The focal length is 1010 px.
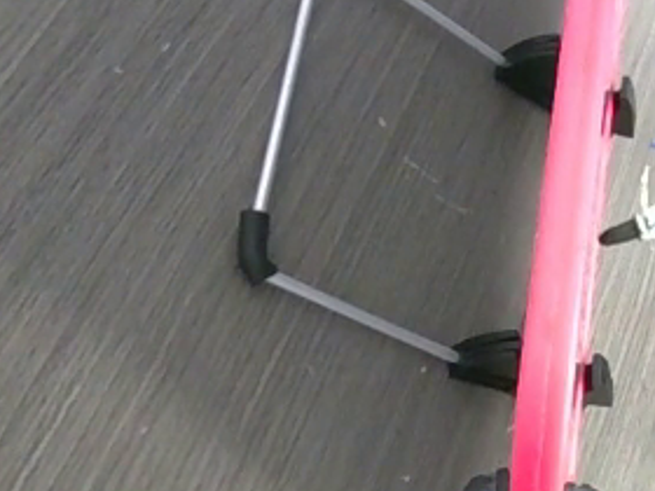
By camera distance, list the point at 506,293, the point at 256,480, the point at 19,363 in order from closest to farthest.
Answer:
the point at 19,363
the point at 256,480
the point at 506,293

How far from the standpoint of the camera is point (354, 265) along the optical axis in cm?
40.0

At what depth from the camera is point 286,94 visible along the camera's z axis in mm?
405

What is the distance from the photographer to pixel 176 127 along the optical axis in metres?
0.378

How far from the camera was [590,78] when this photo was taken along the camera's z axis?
0.121 meters

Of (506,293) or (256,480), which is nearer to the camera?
(256,480)

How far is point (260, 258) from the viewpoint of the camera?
0.372 m

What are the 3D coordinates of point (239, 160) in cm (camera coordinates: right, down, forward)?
(-2.9, -3.0, 38.6)

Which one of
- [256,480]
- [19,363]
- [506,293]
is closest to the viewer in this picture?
[19,363]

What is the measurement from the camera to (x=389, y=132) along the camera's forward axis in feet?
1.408

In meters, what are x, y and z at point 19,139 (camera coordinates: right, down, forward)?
(-0.092, -0.031, 0.346)

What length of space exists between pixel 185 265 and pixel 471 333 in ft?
0.409

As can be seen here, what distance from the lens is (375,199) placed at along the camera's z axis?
0.414m

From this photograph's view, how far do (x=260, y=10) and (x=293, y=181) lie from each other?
0.222ft

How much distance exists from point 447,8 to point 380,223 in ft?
0.391

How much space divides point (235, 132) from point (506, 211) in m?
0.131

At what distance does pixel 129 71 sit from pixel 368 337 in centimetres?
12.4

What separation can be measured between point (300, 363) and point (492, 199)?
0.129 metres

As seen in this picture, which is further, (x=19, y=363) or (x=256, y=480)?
(x=256, y=480)

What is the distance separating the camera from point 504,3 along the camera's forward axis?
1.620ft

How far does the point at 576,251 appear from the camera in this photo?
11.4 centimetres

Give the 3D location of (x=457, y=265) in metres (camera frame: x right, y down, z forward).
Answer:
(0.055, 0.008, 0.428)
